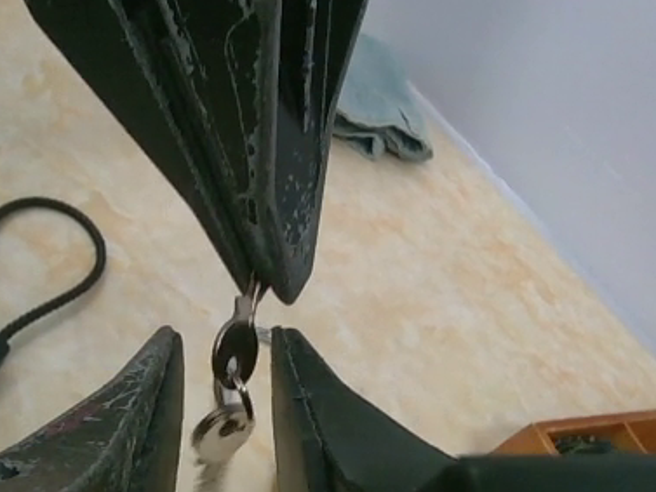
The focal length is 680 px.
If I'm looking through this camera, how far away is the spot at [174, 393]? Roughly is fine. Say it as you would aloud. Twelve centimetres
How far does the spot at [301, 272] lie from the point of view of this shot? Roughly is fine. Say it as you would aloud. Fifteen centimetres
I want to know how far the spot at [482, 341] is from the camera. Roughly is fine. Say it as you would aloud. Fifty centimetres
What's the z-distance of the spot at [251, 480] from the camera? Roughly is fine. Say it as you would aloud. Thirty-one centimetres
The spot at [197, 322] to the spot at [301, 272], how far? Roughly is fine. Say it as you would aloud. Twenty-two centimetres
Please determine whether the spot at [331, 442] is closer to the camera than the spot at [91, 49]. (Y/N) Y
I'd like the distance from the camera to the spot at [197, 322]. Roughly is fine. Say it as you would aloud. Thirty-six centimetres
